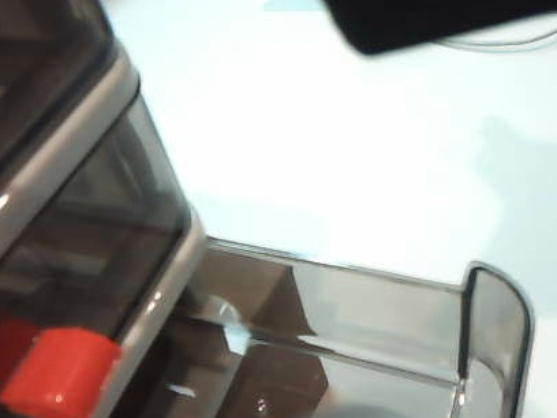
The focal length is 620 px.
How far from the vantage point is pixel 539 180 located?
13.41 inches

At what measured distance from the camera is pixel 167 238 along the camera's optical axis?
0.603ft

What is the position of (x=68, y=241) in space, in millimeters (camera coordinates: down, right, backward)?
(8, -49, -150)

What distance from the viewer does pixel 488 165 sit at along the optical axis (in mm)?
356

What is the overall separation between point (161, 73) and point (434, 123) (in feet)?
0.71

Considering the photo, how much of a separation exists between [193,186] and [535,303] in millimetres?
214

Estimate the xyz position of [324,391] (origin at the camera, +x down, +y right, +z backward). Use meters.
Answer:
(0.075, 0.019, -0.250)

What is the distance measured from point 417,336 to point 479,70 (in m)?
0.24

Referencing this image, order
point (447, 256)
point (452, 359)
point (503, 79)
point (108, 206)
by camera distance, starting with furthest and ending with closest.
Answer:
1. point (503, 79)
2. point (447, 256)
3. point (452, 359)
4. point (108, 206)

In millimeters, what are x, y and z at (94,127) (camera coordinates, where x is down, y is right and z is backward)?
(-18, -41, -144)

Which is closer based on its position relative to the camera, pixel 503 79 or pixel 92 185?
pixel 92 185

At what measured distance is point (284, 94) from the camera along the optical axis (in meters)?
0.44

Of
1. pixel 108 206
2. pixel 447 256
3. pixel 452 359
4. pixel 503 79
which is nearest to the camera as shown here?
pixel 108 206

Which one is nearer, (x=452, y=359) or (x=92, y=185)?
(x=92, y=185)

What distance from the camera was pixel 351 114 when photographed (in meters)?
0.41

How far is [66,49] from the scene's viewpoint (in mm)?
143

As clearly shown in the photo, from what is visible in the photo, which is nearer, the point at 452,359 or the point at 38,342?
the point at 38,342

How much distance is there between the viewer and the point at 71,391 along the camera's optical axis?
5.25 inches

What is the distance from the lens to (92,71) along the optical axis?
0.14m

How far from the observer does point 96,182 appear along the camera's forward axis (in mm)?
153

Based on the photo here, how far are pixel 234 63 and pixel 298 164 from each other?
13.3 centimetres

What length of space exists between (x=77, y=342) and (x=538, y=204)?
26.7cm

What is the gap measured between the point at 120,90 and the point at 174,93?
32.6 cm
